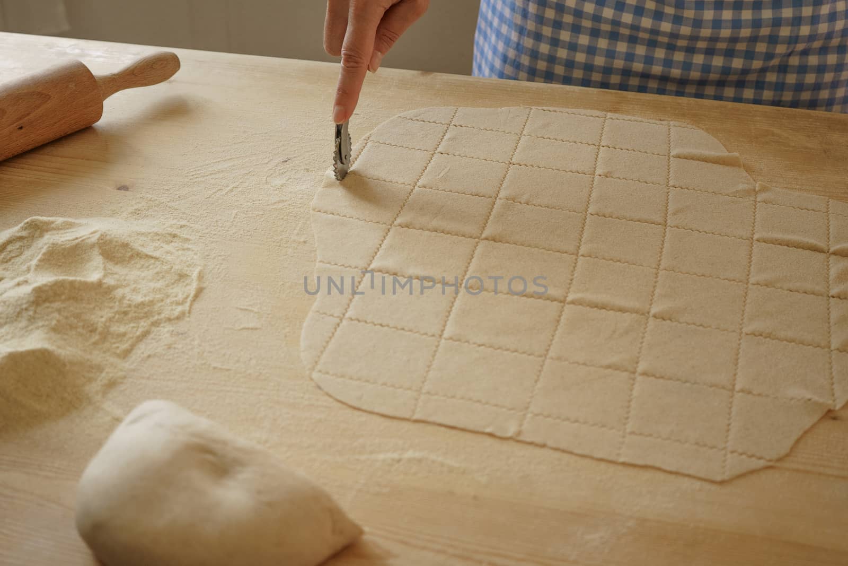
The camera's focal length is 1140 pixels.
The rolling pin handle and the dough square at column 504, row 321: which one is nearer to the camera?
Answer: The dough square
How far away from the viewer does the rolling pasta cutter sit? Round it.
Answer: 73 centimetres
